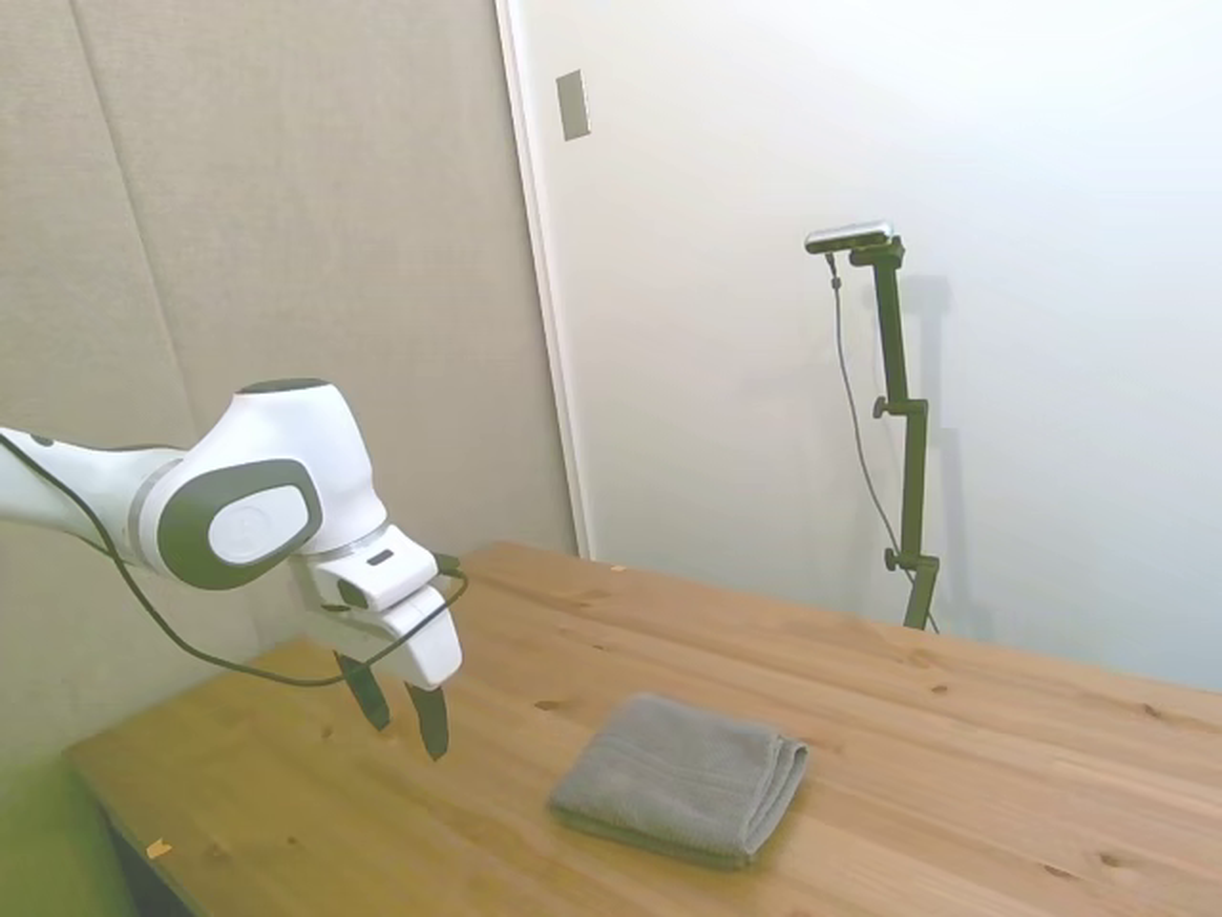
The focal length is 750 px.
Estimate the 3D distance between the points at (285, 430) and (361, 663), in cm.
26.1
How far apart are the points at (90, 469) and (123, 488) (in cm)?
3.0
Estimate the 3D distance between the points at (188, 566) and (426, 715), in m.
0.243
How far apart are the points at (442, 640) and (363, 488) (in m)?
0.138
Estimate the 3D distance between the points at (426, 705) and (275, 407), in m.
0.281
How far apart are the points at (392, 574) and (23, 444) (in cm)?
26.3
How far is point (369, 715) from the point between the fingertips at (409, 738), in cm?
4.6
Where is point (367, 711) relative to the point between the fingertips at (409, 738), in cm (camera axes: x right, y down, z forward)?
-4.3, -2.2, 1.0
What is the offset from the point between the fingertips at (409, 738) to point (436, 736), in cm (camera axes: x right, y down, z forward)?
3.5, -1.7, -4.0
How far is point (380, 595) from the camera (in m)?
0.572
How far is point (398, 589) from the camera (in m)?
0.582
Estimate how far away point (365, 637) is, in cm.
63.8
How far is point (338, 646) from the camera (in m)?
0.680
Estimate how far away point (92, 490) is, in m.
0.554
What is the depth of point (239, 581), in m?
0.527
